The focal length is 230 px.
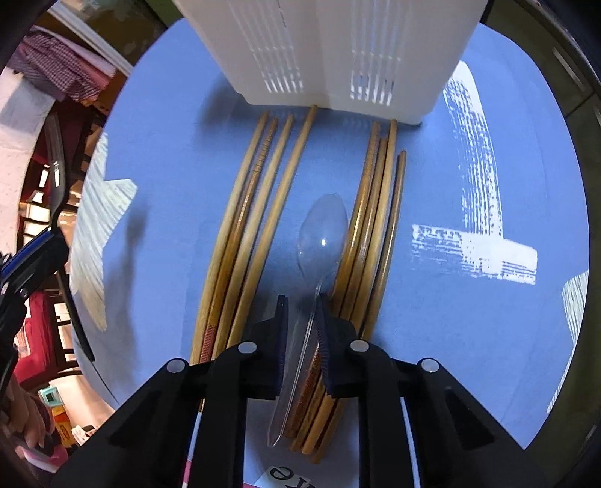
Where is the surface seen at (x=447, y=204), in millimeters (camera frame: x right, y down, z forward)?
(95, -27, 123)

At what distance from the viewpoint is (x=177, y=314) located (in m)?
0.146

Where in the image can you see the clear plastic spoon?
[321, 233]

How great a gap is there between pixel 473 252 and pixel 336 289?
3.67 inches

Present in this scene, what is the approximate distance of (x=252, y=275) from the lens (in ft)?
0.443

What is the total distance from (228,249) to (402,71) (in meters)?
0.142

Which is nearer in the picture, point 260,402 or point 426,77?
point 426,77

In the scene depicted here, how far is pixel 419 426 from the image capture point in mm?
48

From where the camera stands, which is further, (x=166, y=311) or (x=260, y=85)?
(x=166, y=311)

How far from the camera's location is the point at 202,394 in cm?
6.5

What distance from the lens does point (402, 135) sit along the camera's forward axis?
0.131 m

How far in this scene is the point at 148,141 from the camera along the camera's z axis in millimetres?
168

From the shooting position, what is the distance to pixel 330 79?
0.346 ft

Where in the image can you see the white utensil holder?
(331, 49)

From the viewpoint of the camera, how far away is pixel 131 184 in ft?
0.545

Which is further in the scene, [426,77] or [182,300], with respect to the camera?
[182,300]

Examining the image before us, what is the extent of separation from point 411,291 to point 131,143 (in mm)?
276

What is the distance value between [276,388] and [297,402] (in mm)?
83

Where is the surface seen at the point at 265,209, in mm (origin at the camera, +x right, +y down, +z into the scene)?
(-21, -24, 140)
